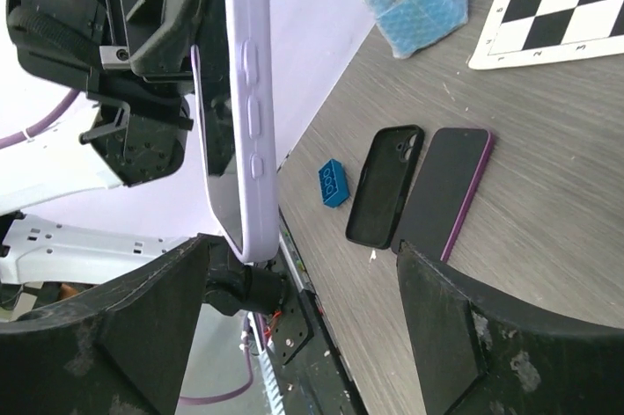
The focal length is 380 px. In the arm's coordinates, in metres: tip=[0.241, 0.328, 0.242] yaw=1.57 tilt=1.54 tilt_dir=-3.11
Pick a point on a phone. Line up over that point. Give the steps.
Phone: at (460, 147)
Going straight down, the gripper lands at: (300, 248)
Offset right in the image ≈ -0.011 m, ignoring height (the point only appears right of the landing spot because of the viewpoint)
Offset up in the image ≈ 0.200 m
Image right, in the arm's axes = (cos(yaw), sin(yaw)) = (cos(1.57), sin(1.57)) = (0.001, 1.000)
Image up, in the arm's axes = (-sin(yaw), cos(yaw)) = (-1.000, 0.001)
Move = offset right * image right + offset up * image up = -0.011 * (0.001, 1.000) + 0.200 * (-1.000, 0.001) = (-0.200, -0.011) m
New position = tip + move = (0.241, 0.328) + (-0.200, -0.011) = (0.041, 0.317) m
Length of the move = sqrt((-0.200)^2 + (-0.011)^2) = 0.200 m
Lined up before moving (within 0.02 m)? 0.200 >= 0.02, so no
